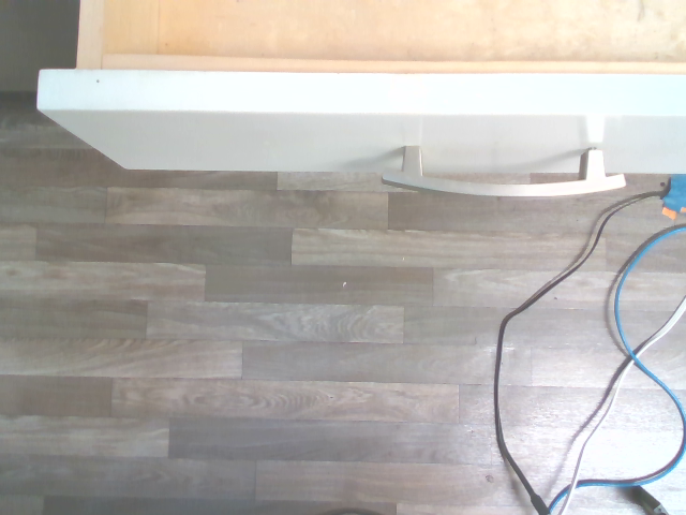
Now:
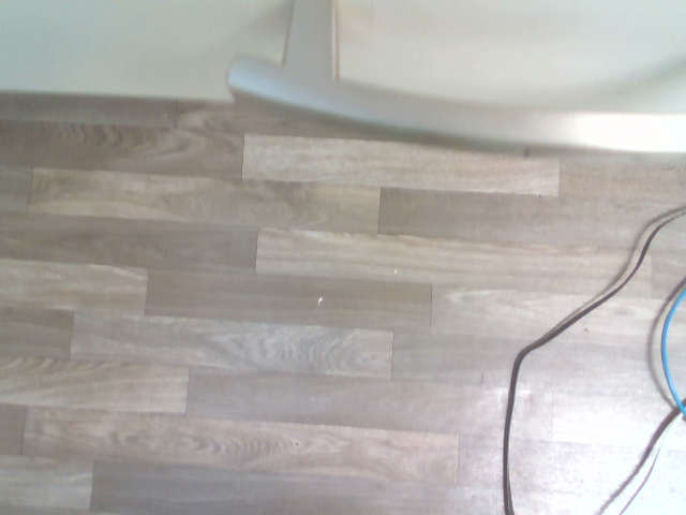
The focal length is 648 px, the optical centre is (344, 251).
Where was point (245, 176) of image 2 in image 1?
[280, 188]
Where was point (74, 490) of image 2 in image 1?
[155, 443]
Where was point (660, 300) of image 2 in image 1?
[613, 273]
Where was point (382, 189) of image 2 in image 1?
[389, 194]
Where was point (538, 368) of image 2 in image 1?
[519, 330]
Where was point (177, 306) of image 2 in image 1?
[230, 293]
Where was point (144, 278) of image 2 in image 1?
[202, 272]
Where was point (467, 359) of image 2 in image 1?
[463, 325]
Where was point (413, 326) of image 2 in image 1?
[419, 301]
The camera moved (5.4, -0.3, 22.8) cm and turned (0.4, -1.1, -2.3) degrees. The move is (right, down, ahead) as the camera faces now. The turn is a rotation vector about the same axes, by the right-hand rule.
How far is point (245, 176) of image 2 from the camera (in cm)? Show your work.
Same point in image 1: (280, 188)
Lens distortion: small
Without the rotation = (280, 188) rotated by (-0.4, 1.1, 2.3) degrees = (295, 190)
Shift in x = 295 - 245 = 50 px
Pixels from centre = 295 - 344 = -49 px
Depth = (focal length * move right - pixels from centre * move ahead) / shift = (648 * 5.4 - (-49) * 22.8) / 50 = (3499.2 - (-1117.2)) / 50 = 4616.4 / 50 = 92.3 cm
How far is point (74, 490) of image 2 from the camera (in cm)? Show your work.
Same point in image 1: (155, 443)
Lens distortion: small
Without the rotation = (155, 443) rotated by (-0.4, 1.1, 2.3) degrees = (160, 439)
Shift in x = 160 - 74 = 86 px
Pixels from centre = 160 - 344 = -184 px
Depth = (focal length * move right - pixels from centre * move ahead) / shift = (648 * 5.4 - (-184) * 22.8) / 86 = (3499.2 - (-4195.2)) / 86 = 7694.4 / 86 = 89.5 cm
